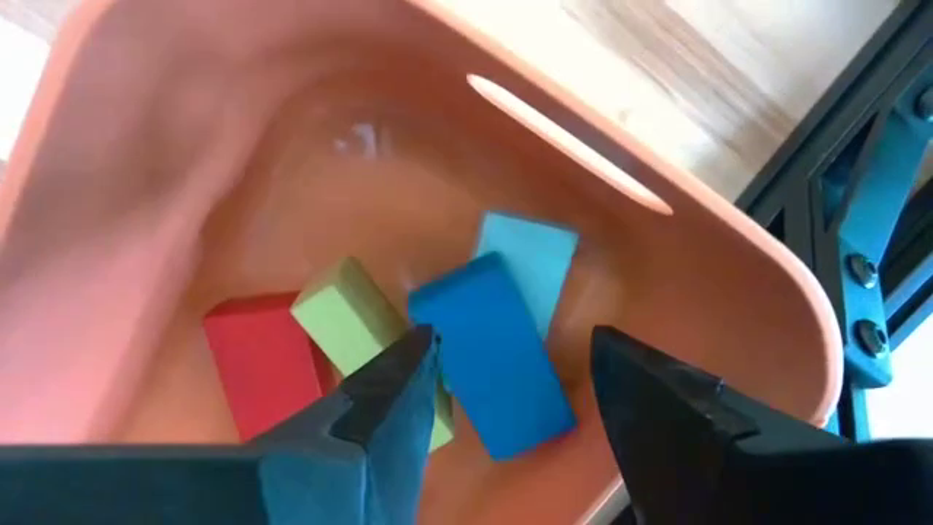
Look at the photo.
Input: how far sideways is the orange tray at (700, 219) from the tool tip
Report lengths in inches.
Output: right: 1.3 in
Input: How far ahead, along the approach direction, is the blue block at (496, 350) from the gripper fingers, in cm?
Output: 2.3 cm
